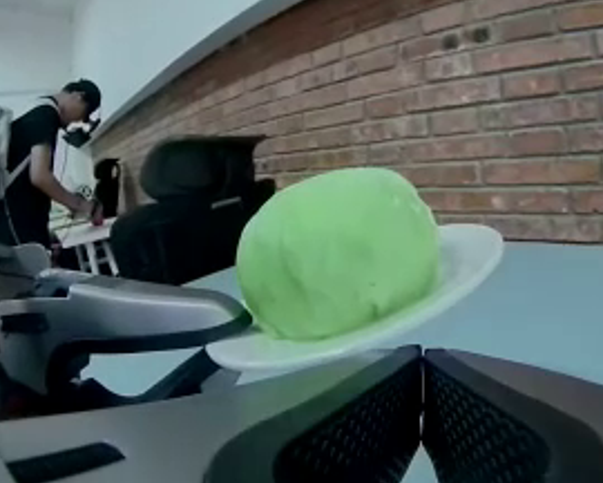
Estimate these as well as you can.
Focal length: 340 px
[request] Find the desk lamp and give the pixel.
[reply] I can't see the desk lamp here.
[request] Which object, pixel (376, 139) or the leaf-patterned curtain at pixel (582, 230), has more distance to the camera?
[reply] The camera can't see the leaf-patterned curtain from here.
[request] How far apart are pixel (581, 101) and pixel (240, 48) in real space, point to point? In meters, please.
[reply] Somewhere around 1.108 meters.
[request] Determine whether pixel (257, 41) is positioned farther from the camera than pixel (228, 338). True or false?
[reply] True.
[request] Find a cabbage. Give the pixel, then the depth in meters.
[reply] (336, 253), 0.117 meters
